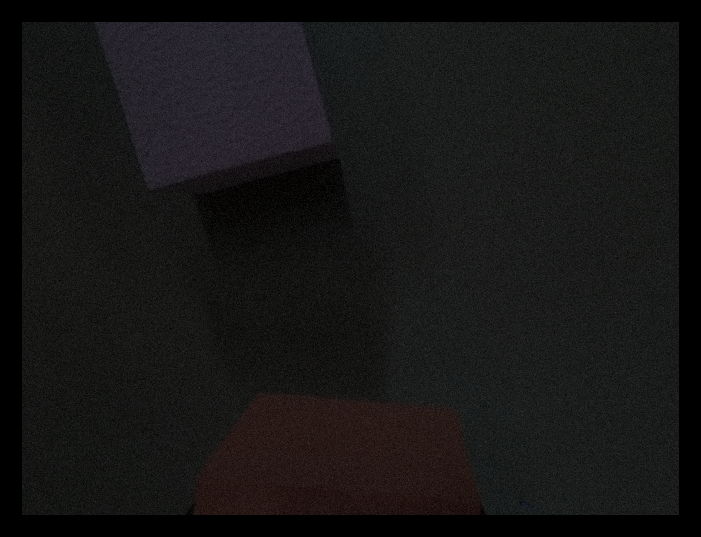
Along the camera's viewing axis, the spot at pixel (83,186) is 9.4 in out.
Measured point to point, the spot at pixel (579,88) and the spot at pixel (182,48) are 6.2 in apart.
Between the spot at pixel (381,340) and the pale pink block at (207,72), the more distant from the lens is the spot at pixel (381,340).
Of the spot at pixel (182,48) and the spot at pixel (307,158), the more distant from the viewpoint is the spot at pixel (307,158).
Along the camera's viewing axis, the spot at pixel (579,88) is 9.1 in out.
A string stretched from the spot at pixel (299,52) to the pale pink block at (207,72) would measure 1.1 in.
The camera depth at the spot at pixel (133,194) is 9.4 in.
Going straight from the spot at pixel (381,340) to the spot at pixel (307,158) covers 3.4 in.
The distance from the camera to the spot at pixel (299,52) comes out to 6.8 in.
